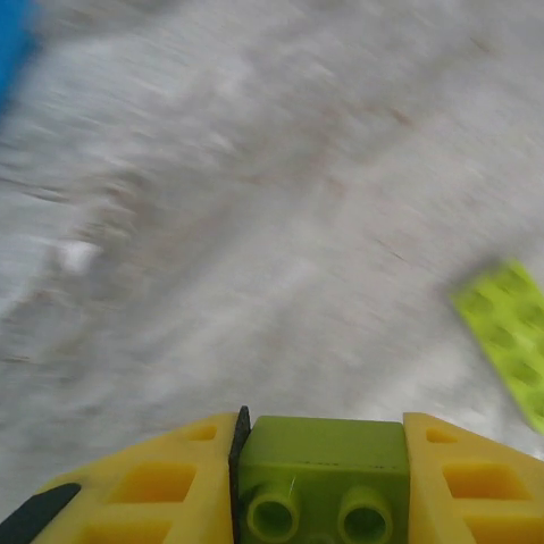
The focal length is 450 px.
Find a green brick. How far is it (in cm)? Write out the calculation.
Location: (321, 482)
Edge pixels: (239, 480), (408, 480)
Apparent size = 408 − 239 = 169 px
Physical size ≈ 2.7 cm
Distance from the camera = focal length × physical size ÷ apparent size = 450 × 2.7 ÷ 169 = 7.2 cm
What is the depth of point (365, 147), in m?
0.223
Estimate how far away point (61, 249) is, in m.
0.256
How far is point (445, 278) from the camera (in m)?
0.205
